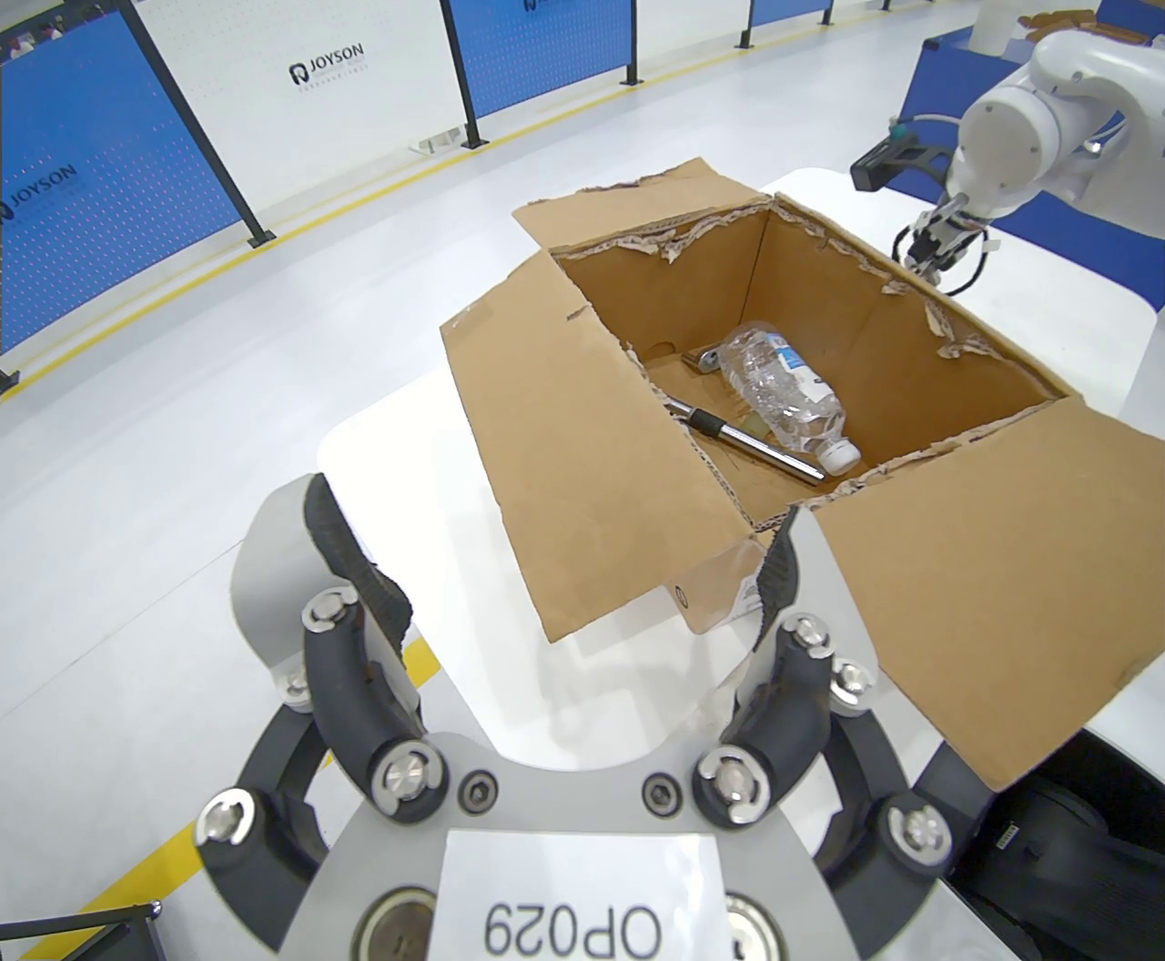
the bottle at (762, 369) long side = 183 mm
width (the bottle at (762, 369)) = 63 mm
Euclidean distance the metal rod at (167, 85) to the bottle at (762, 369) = 2763 mm
